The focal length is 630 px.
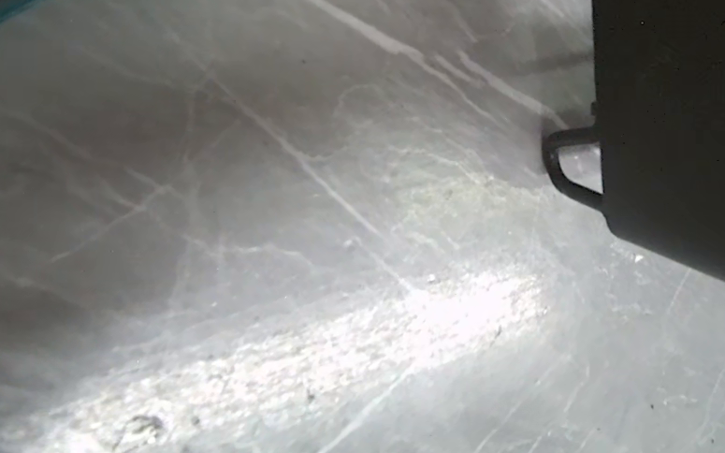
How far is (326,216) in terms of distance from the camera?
150 millimetres

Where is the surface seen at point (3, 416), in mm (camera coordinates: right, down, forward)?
(-62, 31, 141)

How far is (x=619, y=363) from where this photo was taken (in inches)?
7.58

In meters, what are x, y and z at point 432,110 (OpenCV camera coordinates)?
(0.017, -0.026, 0.151)

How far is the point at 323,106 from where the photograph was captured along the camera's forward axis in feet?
0.47

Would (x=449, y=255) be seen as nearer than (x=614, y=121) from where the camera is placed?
No

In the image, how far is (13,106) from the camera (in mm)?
127

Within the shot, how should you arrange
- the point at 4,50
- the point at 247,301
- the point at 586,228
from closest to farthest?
the point at 4,50 → the point at 247,301 → the point at 586,228

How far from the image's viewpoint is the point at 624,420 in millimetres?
200

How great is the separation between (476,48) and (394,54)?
0.070ft

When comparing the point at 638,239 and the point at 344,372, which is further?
the point at 344,372

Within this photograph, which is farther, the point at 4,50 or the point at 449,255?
the point at 449,255

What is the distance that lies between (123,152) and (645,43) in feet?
0.34

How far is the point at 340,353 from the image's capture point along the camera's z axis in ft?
0.52

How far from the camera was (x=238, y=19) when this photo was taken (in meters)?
0.13

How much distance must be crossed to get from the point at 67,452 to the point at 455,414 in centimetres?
8.5

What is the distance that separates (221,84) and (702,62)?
0.09m

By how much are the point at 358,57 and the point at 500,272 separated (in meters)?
0.07

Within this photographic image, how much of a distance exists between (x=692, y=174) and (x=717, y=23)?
0.03 meters

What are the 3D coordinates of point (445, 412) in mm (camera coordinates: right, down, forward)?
(24, 46, 175)

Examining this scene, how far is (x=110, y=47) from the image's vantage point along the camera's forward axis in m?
0.13

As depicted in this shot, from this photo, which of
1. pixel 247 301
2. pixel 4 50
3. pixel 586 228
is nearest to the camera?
pixel 4 50

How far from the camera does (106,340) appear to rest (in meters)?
0.14
